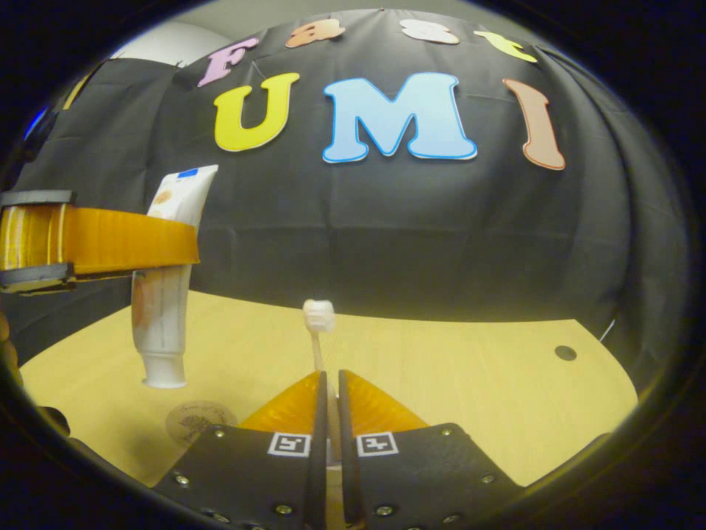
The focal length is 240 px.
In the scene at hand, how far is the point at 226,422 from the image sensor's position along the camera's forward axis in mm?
163

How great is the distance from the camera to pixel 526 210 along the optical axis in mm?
415

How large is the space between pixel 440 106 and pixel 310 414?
634mm

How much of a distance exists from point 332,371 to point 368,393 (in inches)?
7.33

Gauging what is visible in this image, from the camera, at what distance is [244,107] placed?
0.521 m

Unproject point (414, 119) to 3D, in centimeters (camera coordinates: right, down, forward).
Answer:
(14.8, -38.0, 43.2)

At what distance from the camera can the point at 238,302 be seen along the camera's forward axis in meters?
0.475

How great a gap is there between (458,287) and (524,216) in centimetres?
24.9

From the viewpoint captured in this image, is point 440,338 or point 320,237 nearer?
point 440,338

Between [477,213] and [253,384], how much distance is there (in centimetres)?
53.2

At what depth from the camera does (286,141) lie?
52.2cm

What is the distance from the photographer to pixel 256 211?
0.581m

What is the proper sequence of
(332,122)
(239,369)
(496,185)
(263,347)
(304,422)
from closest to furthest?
(304,422) → (239,369) → (263,347) → (496,185) → (332,122)

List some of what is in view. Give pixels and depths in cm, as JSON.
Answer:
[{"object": "toothbrush", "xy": [318, 324], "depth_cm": 13.2}]

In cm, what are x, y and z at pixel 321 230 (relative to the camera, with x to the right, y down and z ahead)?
(-7.3, -9.2, 54.6)

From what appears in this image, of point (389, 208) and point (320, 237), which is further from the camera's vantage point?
point (320, 237)

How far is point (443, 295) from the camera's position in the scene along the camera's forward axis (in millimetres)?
508

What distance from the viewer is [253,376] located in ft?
0.811
